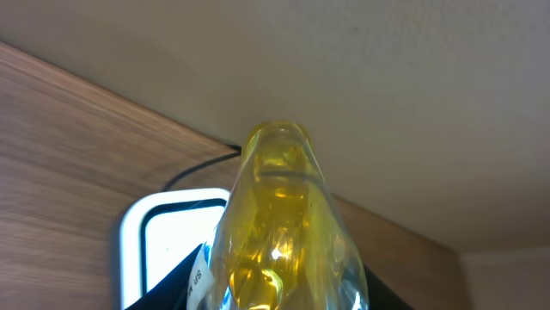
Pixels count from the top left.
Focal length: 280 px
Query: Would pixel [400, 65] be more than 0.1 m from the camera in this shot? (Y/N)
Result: Y
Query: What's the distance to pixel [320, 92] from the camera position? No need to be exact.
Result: 0.27 m
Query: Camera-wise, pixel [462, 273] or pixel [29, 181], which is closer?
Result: Pixel [29, 181]
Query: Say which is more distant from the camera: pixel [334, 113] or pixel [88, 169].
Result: Pixel [334, 113]
